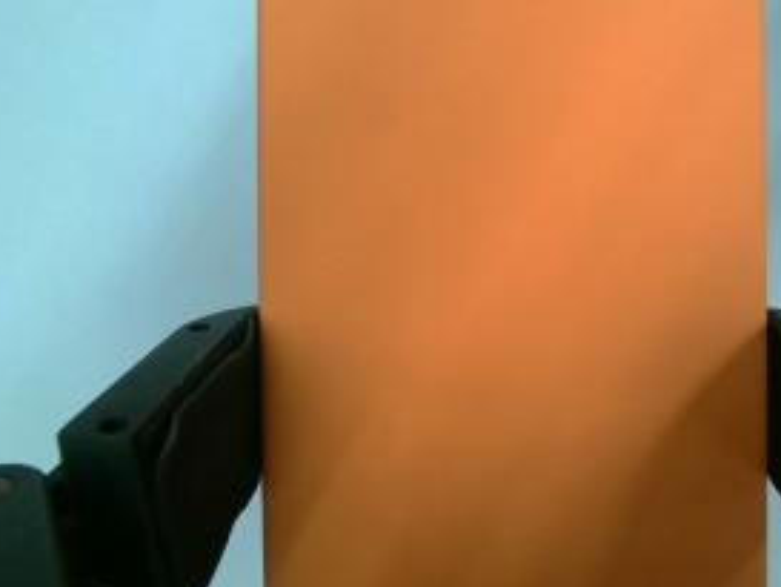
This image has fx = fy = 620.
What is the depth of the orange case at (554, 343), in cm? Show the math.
Real size ≈ 6.8 cm
Edge pixels: (267, 343), (762, 343)
Size in pixels = 762 - 267 = 495 px
Distance from the camera = focal length · real size / size in pixels = 620 · 6.8 / 495 = 8.5 cm
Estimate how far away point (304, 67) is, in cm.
8.3
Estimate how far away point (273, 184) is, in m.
0.08
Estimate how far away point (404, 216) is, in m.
0.08
